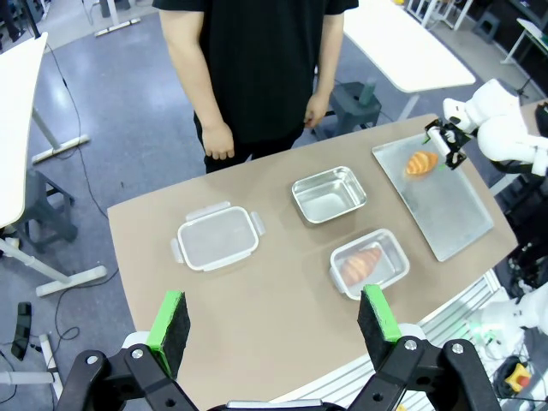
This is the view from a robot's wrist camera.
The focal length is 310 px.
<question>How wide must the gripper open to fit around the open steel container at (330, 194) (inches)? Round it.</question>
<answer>~7 in</answer>
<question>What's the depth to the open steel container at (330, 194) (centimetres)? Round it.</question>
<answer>~86 cm</answer>
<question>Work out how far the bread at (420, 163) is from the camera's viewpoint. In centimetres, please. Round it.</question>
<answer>~89 cm</answer>
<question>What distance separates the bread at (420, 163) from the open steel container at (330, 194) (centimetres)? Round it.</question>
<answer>~32 cm</answer>
